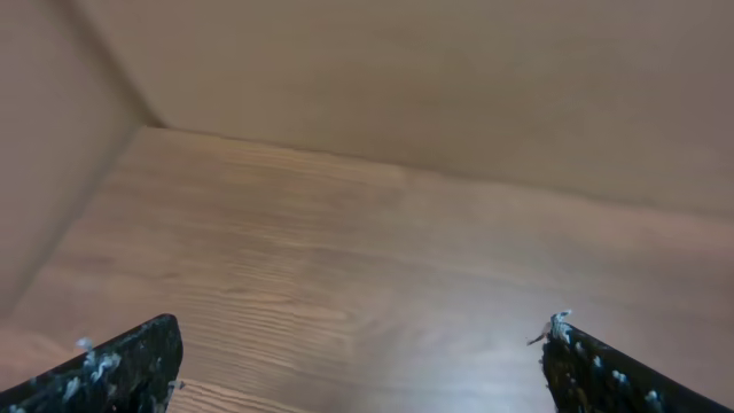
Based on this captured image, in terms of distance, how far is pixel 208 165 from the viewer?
645 millimetres

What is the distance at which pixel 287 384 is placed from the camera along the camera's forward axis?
456mm

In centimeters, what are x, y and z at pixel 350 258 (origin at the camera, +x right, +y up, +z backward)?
(-2.7, -7.4, -53.9)

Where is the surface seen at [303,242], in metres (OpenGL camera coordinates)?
(-0.098, -0.053, -0.557)

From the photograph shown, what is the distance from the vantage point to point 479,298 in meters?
0.498

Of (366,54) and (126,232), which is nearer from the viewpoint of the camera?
(366,54)

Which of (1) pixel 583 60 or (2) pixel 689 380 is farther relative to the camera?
(2) pixel 689 380

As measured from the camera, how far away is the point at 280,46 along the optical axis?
48.2 centimetres

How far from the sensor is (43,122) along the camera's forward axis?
544 mm

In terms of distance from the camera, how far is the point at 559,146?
0.509 m

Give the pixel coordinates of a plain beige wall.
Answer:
(400,79)

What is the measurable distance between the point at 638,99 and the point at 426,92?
0.244 m

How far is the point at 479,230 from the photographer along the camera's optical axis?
1.809ft

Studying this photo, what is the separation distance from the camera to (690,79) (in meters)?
0.389

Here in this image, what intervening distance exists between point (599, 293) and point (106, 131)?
824 mm

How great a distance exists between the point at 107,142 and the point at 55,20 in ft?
0.652

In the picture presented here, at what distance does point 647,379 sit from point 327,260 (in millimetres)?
489

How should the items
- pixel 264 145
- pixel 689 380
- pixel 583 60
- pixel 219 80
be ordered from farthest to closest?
pixel 264 145
pixel 219 80
pixel 689 380
pixel 583 60
